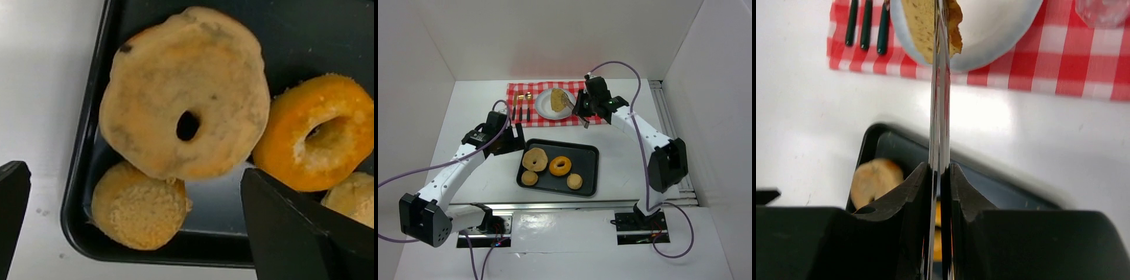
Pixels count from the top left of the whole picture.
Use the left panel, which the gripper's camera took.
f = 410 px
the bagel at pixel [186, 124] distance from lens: 26.5 centimeters
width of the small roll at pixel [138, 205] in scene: 6.6 centimeters
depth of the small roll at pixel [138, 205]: 27.0 centimeters
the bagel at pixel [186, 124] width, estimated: 10.3 centimeters
